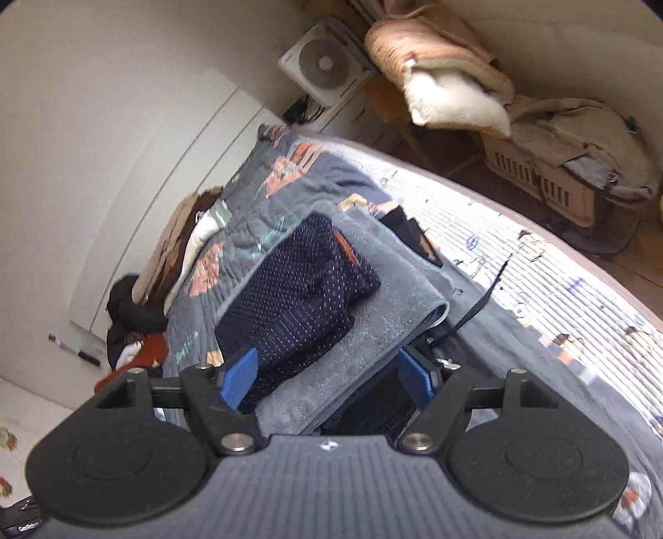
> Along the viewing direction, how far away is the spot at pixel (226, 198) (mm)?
Looks like 1407 millimetres.
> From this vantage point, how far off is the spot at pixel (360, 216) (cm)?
I'd say 56.7 centimetres.
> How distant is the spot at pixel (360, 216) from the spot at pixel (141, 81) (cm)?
It's about 131.5 centimetres.
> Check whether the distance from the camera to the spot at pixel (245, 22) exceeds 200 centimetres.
no
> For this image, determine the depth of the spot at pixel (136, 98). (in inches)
It's 41.5 inches away.
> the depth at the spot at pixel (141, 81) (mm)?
Roughly 1018 millimetres from the viewpoint.
